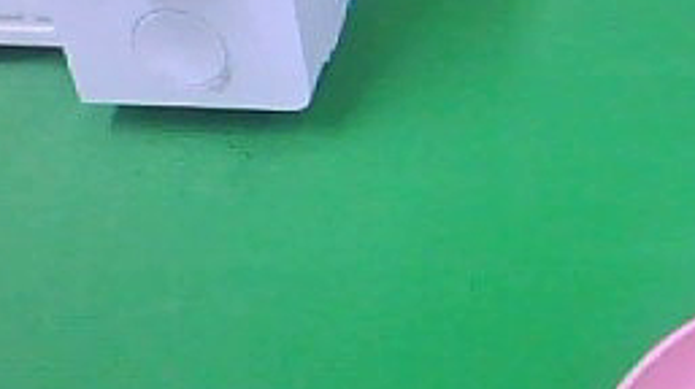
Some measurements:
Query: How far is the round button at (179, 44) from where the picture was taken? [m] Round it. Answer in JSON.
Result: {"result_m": 0.50}
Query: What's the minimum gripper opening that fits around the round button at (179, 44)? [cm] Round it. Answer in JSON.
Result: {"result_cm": 4}
